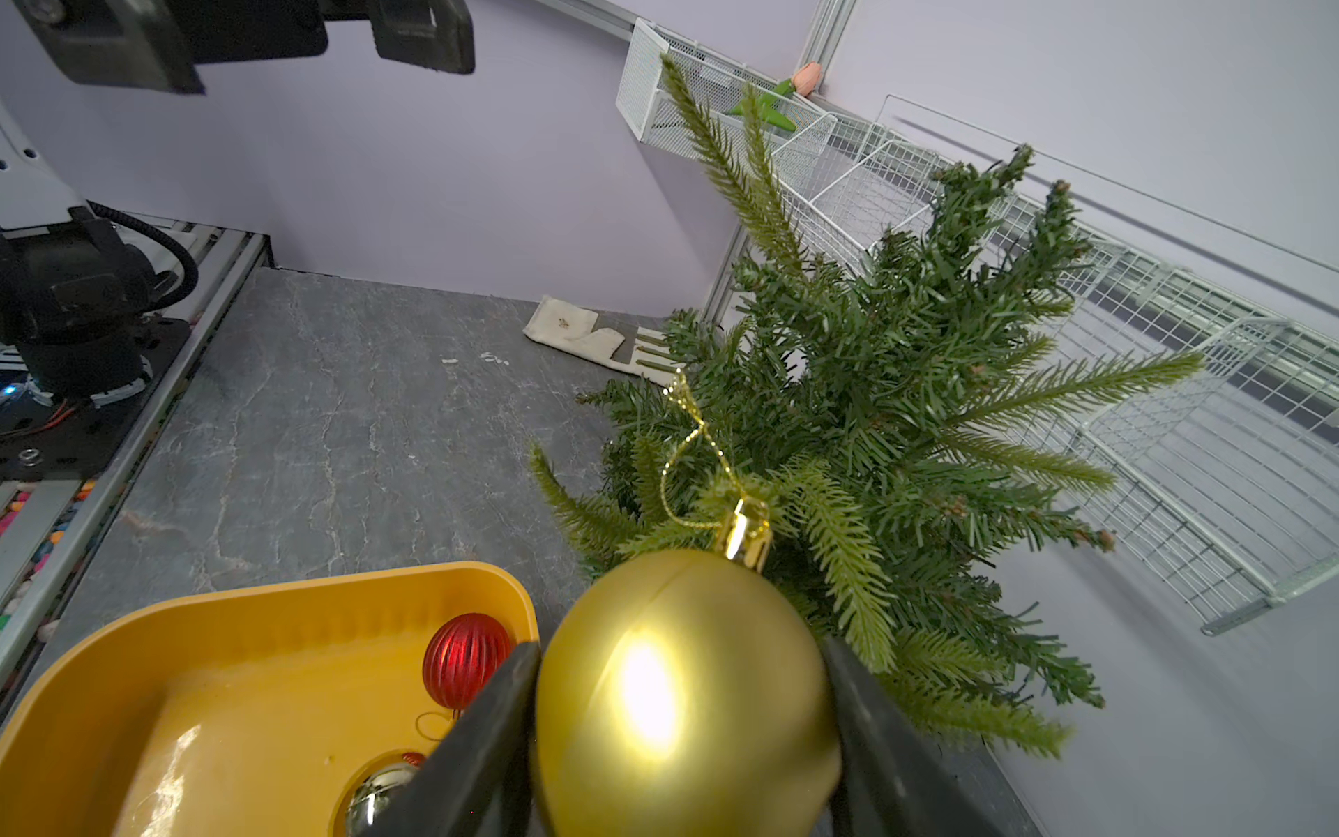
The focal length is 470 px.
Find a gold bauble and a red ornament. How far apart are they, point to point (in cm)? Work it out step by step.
Gold bauble: pixel (685, 725), depth ≈ 6.9 cm
Red ornament: pixel (471, 643), depth ≈ 32.1 cm
Gap across the image ≈ 17.6 cm
Depth gap = 32.1 − 6.9 = 25.2 cm
Total distance = √(gap across the image² + depth gap²) = √(17.6² + 25.2²) = 30.7 cm
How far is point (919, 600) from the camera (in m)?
0.215
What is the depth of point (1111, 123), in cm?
39.4
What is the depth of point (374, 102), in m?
0.587
